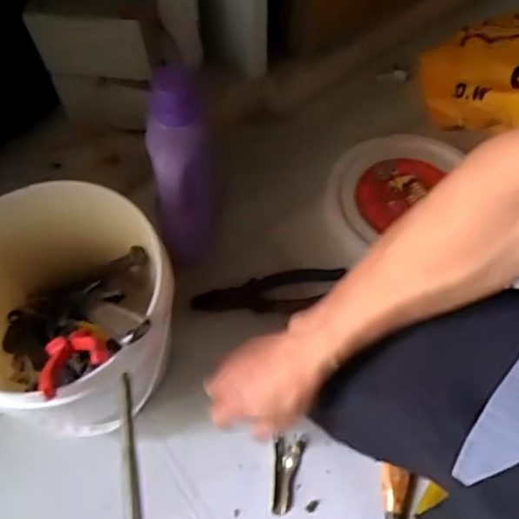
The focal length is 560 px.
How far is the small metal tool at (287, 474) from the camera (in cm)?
60.1
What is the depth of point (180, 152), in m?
0.575
